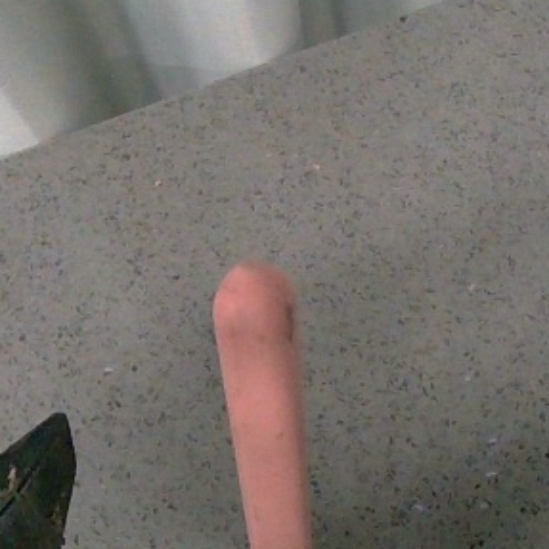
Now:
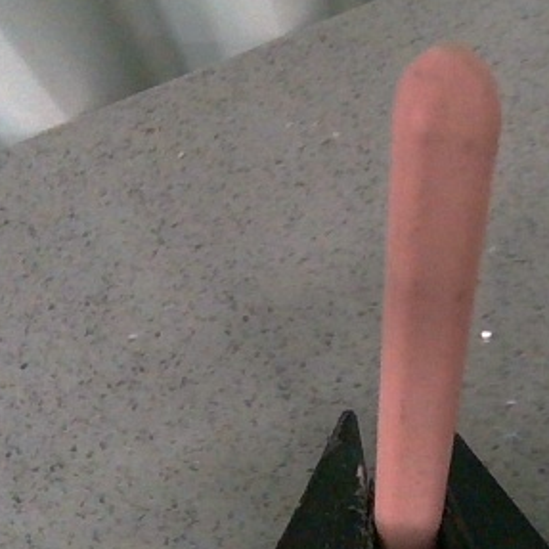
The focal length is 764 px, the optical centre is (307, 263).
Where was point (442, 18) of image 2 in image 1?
[421, 53]
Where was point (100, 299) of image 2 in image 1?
[74, 330]
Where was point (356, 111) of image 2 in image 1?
[336, 144]
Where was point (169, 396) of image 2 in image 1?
[146, 433]
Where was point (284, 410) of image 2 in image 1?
hidden
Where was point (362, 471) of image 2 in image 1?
on the gripper
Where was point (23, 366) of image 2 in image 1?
out of view
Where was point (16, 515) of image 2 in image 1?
out of view
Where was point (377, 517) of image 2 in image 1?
on the gripper
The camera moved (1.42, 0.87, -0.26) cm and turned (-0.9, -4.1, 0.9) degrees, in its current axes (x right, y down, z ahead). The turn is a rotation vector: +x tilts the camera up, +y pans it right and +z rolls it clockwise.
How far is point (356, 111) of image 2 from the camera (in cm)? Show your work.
Same point in image 1: (336, 144)
Lens distortion: small
With the camera's turn undone = (336, 144) rotated by (0.9, 4.1, -0.9) degrees = (389, 130)
Parallax in x = 389 - 356 = 33 px
Pixels from centre = 389 - 307 = 82 px
Depth = (focal length * move right - pixels from centre * move ahead) / parallax = (764 * 1.42 - 82 * (-0.26)) / 33 = (1084.88 - (-21.32)) / 33 = 1106.2 / 33 = 33.5 cm
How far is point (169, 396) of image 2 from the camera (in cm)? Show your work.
Same point in image 1: (146, 433)
Lens distortion: small
With the camera's turn undone = (146, 433) rotated by (0.9, 4.1, -0.9) degrees = (205, 420)
Parallax in x = 205 - 169 = 36 px
Pixels from centre = 205 - 307 = -102 px
Depth = (focal length * move right - pixels from centre * move ahead) / parallax = (764 * 1.42 - (-102) * (-0.26)) / 36 = (1084.88 - 26.52) / 36 = 1058.36 / 36 = 29.4 cm
